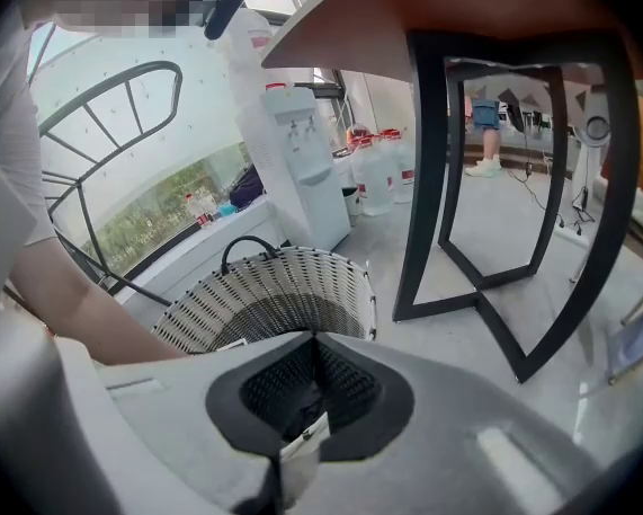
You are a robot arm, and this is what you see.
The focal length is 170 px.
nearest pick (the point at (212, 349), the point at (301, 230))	The point at (212, 349)
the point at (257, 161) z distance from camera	0.747 metres
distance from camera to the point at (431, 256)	0.729 metres
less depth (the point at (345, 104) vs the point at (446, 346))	The point at (446, 346)
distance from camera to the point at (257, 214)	0.882 metres
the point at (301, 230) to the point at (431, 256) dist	0.664 metres
